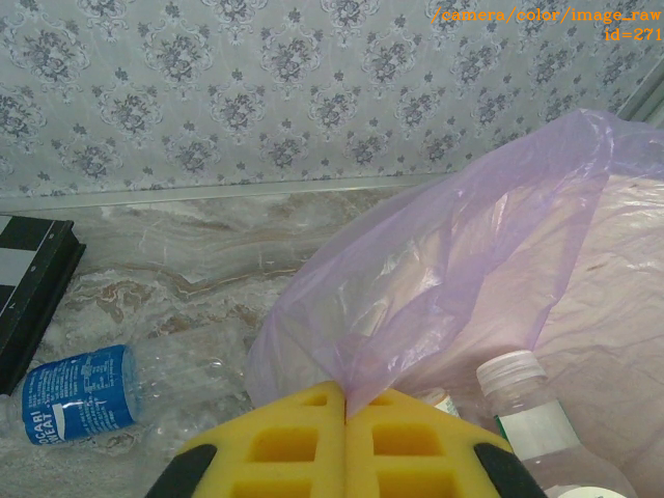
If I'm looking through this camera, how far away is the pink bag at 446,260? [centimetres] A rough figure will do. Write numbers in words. Eight centimetres.
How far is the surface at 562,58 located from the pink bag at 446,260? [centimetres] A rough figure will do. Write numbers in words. Fifty-eight centimetres.
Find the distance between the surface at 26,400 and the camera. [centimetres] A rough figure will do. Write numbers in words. Twenty-nine centimetres.
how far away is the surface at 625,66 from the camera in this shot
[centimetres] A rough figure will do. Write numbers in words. Fifty-seven centimetres.
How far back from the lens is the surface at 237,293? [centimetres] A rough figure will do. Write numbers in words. Forty-four centimetres.
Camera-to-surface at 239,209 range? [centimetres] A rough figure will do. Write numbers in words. Fifty-two centimetres.
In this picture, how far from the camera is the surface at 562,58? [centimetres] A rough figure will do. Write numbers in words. Fifty-three centimetres.
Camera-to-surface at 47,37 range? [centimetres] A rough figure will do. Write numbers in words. Thirty-seven centimetres.
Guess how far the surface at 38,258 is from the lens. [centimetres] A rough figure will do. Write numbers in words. Thirty-nine centimetres.
